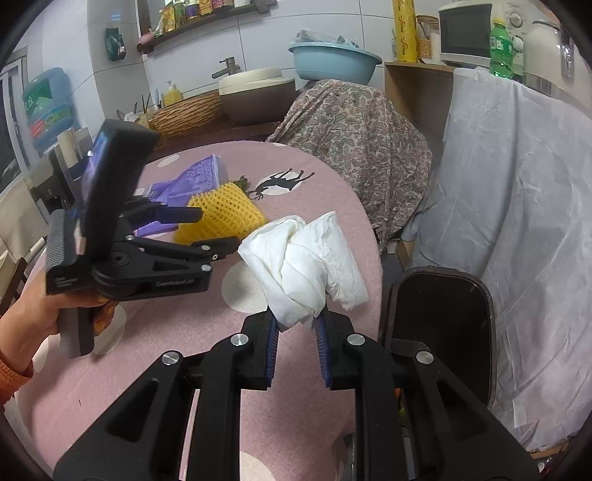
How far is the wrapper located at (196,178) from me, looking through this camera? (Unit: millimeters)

291mm

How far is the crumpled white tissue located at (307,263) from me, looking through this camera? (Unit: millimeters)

106mm

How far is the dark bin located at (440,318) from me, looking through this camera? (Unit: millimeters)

428mm

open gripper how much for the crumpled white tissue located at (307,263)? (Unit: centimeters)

5.2cm

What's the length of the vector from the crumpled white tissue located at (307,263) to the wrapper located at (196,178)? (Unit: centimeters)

25.4cm

